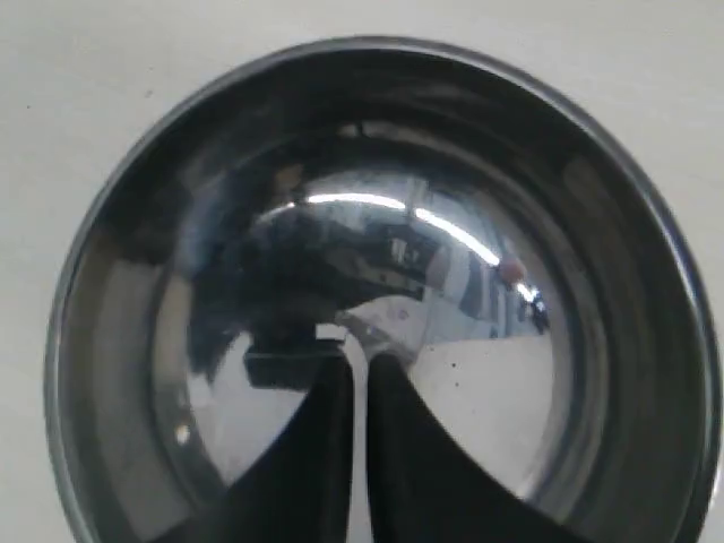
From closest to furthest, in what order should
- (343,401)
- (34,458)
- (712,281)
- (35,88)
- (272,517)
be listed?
(272,517) < (343,401) < (712,281) < (34,458) < (35,88)

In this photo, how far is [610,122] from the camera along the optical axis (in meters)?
0.183

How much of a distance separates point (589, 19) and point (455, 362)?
12.4cm

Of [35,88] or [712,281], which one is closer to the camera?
[712,281]

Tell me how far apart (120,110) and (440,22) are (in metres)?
0.142

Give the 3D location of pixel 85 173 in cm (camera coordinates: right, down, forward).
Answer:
(-12.1, -3.3, 24.7)

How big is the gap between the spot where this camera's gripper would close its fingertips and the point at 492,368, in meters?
0.073

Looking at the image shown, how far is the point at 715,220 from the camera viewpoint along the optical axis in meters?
0.170

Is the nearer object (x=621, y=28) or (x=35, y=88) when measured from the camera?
(x=621, y=28)

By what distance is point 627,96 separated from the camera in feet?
0.600

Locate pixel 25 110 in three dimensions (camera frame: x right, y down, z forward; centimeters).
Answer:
(-15.7, -6.5, 26.3)

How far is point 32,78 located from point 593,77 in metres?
0.246

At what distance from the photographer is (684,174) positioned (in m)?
0.174

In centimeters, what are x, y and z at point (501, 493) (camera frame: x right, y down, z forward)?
(1.8, 3.1, 7.0)

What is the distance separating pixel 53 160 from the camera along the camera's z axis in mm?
253

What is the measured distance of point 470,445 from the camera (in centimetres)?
17.8

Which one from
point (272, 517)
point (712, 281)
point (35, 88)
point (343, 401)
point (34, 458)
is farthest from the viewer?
point (35, 88)

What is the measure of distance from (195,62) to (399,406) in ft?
0.639

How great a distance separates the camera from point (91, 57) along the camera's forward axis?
25.6 cm

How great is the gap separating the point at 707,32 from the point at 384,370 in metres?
0.157

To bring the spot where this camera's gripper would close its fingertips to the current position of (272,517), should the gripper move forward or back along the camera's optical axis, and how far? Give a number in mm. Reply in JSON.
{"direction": "back", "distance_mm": 57}

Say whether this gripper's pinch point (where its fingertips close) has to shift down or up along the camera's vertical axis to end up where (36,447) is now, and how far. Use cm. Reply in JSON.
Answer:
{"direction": "down", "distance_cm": 5.0}

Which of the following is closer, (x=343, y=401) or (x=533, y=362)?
(x=343, y=401)

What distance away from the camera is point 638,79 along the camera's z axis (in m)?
0.183

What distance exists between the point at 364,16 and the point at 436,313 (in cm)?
11.8

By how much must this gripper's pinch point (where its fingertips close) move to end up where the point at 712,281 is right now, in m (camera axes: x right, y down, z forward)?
(0.105, -0.022, 0.047)

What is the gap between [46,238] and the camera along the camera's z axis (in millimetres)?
248
